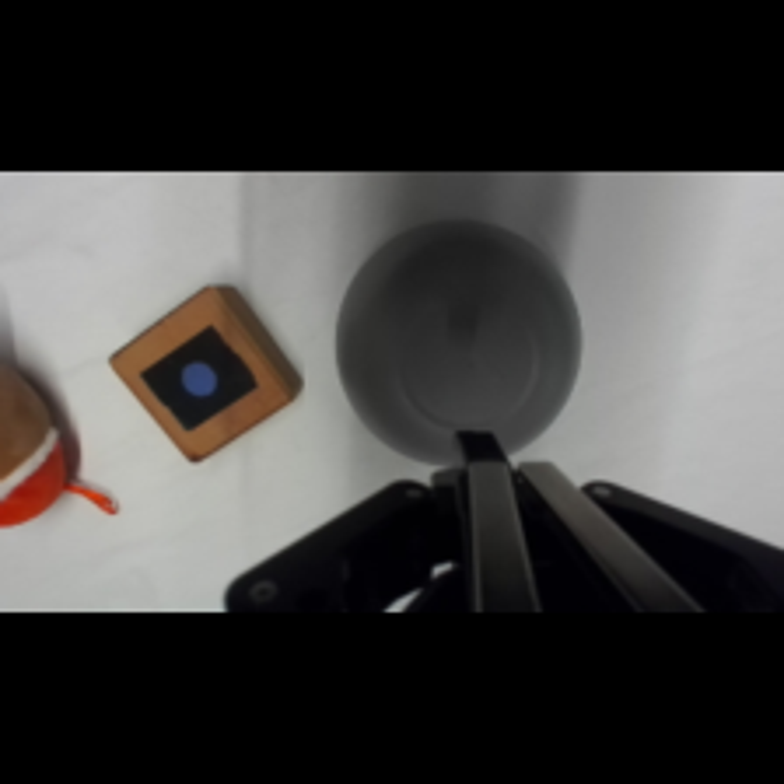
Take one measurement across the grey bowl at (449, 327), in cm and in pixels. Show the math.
Actual span ≈ 15.5 cm
Opposite edges: (337, 344), (579, 344)
Apparent span = 579 - 337 = 242 px
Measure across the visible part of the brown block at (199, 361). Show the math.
Actual span ≈ 8.7 cm
Opposite edges: (168, 320), (250, 429)
Apparent span = √((250 - 168)² + (429 - 320)²) = 136 px
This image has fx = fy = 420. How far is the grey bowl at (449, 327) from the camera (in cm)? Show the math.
Depth = focal length × actual span / apparent span = 420 × 15.5 / 242 = 26.9 cm
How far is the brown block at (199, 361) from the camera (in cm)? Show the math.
Depth = focal length × actual span / apparent span = 420 × 8.7 / 136 = 26.9 cm
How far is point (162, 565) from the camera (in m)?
0.356
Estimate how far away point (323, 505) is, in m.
0.344
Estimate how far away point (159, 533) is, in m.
0.349
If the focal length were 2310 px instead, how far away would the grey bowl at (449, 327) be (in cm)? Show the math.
Depth = focal length × actual span / apparent span = 2310 × 15.5 / 242 = 148.0 cm
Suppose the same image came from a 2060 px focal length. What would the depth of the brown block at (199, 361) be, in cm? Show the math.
Depth = focal length × actual span / apparent span = 2060 × 8.7 / 136 = 131.8 cm
